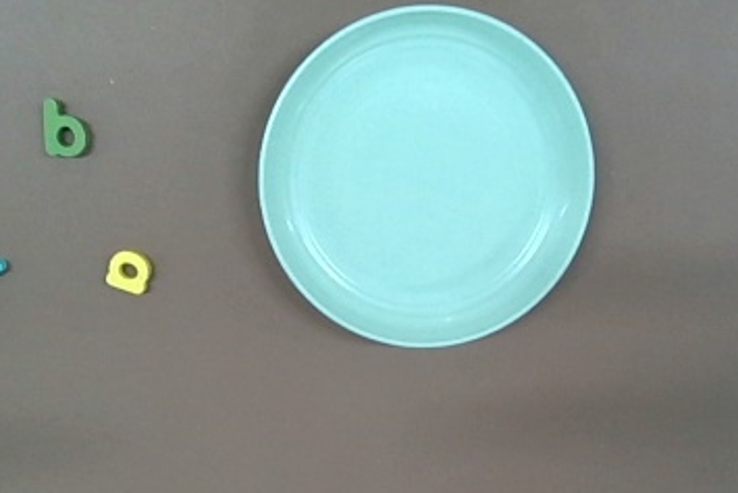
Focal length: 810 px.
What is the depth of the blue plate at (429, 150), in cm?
47.3
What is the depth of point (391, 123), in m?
0.48
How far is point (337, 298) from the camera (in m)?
0.50
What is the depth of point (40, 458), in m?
0.55
